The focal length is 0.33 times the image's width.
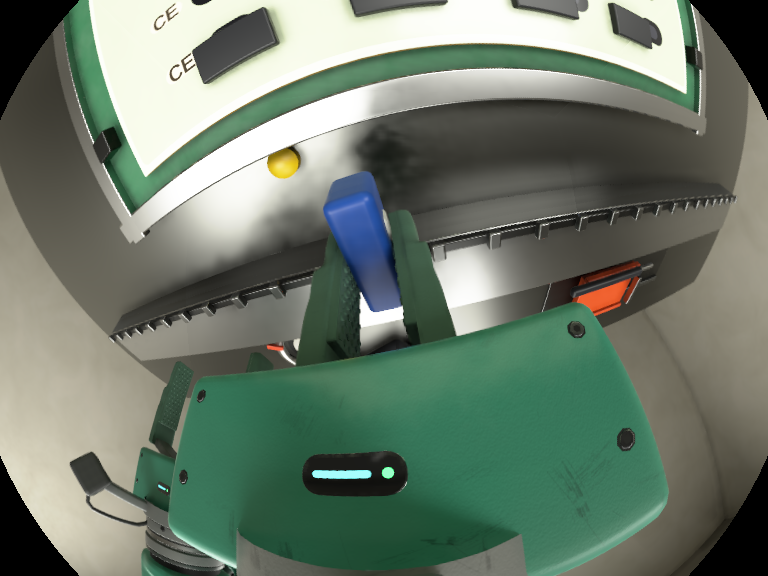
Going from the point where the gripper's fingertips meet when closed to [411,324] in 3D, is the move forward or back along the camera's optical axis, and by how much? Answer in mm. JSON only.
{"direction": "back", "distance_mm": 70}

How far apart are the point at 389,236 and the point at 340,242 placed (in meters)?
0.022

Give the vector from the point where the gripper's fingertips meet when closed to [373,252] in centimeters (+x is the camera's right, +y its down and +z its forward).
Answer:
(0.2, 2.3, -4.2)

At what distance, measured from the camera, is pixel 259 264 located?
0.246 metres

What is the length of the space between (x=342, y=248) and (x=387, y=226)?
0.84 inches

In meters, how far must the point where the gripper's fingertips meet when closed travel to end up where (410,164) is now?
0.096

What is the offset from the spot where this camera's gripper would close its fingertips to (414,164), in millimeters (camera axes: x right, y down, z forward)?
(33, -70, 60)

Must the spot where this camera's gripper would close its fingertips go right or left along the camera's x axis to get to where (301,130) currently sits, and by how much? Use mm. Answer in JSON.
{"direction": "left", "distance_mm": 50}

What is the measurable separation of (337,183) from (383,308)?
0.202ft

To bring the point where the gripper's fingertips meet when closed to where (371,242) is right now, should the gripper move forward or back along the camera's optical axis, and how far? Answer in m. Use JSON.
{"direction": "back", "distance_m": 0.046}

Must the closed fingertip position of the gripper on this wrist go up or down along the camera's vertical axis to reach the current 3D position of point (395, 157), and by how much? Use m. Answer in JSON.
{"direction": "up", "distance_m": 0.074}

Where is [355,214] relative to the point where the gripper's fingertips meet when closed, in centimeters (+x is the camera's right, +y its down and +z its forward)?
(-0.4, 1.1, -5.4)

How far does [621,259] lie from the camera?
0.221m

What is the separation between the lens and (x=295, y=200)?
216 millimetres

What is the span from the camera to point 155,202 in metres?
0.158

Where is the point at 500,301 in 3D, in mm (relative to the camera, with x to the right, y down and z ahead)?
(165, 19, 331)

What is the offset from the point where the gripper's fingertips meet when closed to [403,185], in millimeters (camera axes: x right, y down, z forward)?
(24, -55, 73)

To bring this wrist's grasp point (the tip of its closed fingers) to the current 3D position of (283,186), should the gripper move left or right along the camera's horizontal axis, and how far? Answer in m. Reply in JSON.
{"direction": "left", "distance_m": 0.085}

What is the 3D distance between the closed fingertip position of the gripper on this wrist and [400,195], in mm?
95

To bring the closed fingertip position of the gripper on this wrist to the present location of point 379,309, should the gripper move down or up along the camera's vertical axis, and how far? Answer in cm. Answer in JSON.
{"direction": "down", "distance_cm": 4.8}
